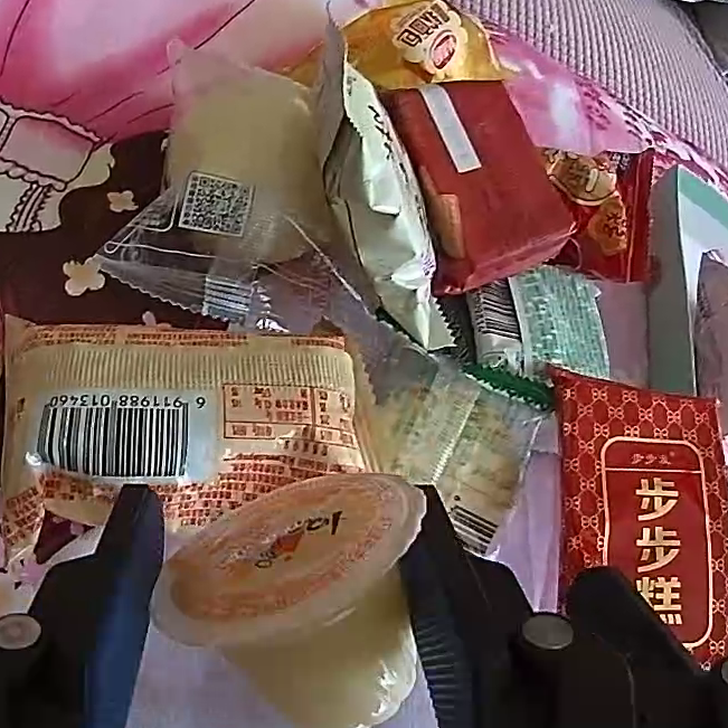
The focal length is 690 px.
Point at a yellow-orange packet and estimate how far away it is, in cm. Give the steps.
Pixel: (216, 419)
Edge pixels: (4, 436), (366, 444)
Span in the image = sqrt((366 - 4)^2 + (444 - 436)^2) = 362 px
Actual span ≈ 8.0 cm
Depth = focal length * actual span / span in the image = 690 * 8.0 / 362 = 15.2 cm
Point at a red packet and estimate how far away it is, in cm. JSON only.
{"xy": [644, 480], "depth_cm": 16.2}
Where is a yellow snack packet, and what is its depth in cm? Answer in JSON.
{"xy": [415, 41], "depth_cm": 24.4}
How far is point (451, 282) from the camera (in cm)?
20.7
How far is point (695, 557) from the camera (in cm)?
15.0
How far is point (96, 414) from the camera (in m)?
0.14
